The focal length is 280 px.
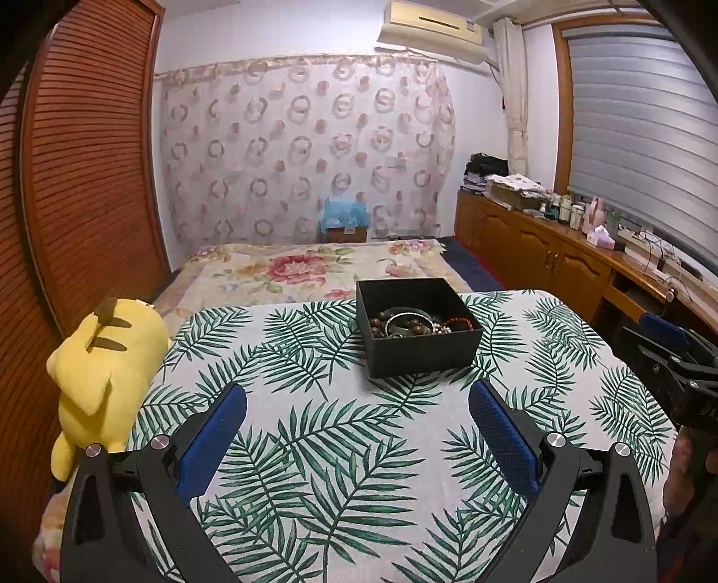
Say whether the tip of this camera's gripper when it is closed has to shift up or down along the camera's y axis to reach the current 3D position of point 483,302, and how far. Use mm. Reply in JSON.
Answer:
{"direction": "up", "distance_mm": 40}

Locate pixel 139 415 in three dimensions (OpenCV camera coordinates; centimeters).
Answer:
(-25.0, 12.6, 22.2)

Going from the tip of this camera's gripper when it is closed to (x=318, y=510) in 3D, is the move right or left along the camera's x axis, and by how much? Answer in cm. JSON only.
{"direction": "left", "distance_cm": 3.1}

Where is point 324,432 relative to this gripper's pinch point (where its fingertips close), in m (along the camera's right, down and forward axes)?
(-0.032, 0.086, 0.109)

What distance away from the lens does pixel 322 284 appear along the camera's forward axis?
1.097m

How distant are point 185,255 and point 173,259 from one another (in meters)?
0.117

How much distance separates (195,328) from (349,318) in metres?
0.237

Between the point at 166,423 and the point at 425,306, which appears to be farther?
the point at 425,306

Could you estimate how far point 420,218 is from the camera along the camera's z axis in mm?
2189

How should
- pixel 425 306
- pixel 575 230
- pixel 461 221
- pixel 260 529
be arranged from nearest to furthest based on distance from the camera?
1. pixel 260 529
2. pixel 425 306
3. pixel 575 230
4. pixel 461 221

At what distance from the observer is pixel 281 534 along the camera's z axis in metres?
0.151

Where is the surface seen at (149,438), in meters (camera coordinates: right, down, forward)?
(-0.221, 0.141, 0.203)

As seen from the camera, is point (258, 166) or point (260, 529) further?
point (258, 166)

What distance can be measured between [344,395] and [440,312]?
0.649 feet

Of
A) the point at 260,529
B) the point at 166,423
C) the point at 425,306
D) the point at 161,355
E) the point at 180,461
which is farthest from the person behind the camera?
the point at 161,355

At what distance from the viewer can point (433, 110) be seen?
5.739ft

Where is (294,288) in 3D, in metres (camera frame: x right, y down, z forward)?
(-0.254, -0.067, 1.064)

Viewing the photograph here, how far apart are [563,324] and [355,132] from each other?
198.3 cm

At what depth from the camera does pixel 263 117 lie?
62.61 inches

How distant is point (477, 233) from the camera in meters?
1.990

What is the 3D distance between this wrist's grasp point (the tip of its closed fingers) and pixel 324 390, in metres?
0.170

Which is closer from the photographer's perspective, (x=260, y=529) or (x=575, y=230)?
(x=260, y=529)

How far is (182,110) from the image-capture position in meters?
1.377

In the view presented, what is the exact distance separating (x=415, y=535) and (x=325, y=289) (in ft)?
3.130

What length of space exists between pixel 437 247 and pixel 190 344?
137.6cm

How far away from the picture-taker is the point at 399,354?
0.285 m

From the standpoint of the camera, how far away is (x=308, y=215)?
6.754 ft
